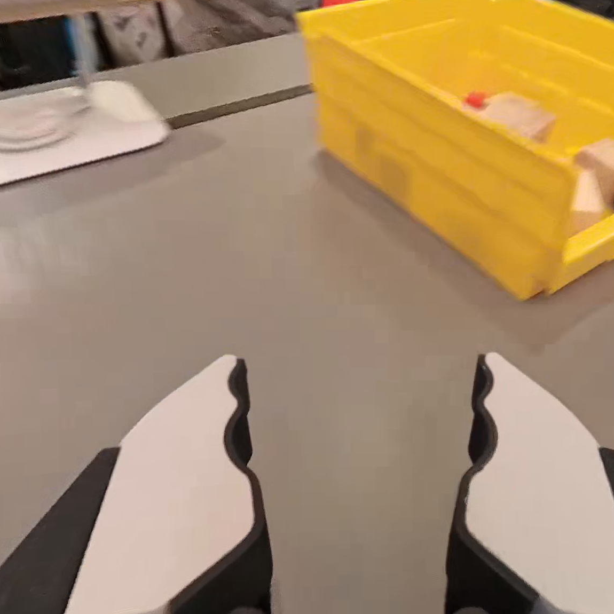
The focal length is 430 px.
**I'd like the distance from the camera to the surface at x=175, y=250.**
about 358 mm

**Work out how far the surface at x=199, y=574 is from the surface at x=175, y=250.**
about 317 mm

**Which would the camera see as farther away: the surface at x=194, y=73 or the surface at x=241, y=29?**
the surface at x=241, y=29

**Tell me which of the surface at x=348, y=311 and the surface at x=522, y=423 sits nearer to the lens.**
the surface at x=522, y=423

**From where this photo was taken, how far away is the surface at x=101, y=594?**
about 60 mm

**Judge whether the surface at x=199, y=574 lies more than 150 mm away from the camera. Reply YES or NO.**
NO

